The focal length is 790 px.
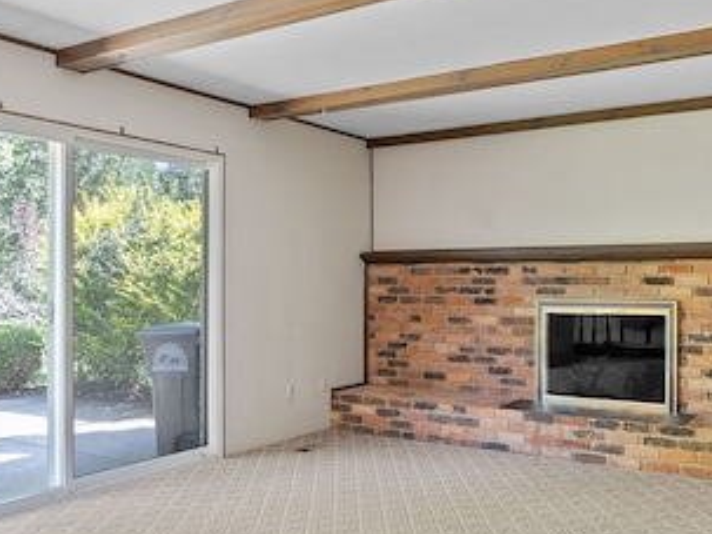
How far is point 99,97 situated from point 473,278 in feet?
10.1

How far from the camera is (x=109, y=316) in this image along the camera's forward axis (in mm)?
4562

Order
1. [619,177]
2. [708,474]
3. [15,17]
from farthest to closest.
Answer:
1. [619,177]
2. [708,474]
3. [15,17]

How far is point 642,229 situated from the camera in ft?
18.2

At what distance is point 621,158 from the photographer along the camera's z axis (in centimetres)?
565

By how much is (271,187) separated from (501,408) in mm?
2285

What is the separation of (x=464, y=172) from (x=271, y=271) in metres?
1.79

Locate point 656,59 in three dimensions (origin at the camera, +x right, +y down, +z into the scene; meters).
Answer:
(1.55, -1.07, 4.12)

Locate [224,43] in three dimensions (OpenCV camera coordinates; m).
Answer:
(-0.69, -1.16, 4.09)

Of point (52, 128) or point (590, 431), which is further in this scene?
point (590, 431)

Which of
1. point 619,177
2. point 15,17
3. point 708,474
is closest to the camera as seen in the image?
point 15,17

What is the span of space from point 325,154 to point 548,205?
1.77 meters

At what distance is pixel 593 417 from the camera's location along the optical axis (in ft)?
17.1

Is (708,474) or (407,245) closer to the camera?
(708,474)

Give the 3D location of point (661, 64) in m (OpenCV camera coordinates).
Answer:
(1.74, -1.15, 4.53)

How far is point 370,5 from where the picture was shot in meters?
3.41

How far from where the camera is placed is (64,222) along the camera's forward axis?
4.26 meters

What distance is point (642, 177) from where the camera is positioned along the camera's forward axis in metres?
5.57

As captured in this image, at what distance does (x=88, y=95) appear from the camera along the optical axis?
441 centimetres

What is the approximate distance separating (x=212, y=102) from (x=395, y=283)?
2191mm

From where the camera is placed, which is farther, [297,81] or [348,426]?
[348,426]

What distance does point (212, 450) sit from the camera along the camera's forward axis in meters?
5.18

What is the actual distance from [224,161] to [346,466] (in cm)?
218
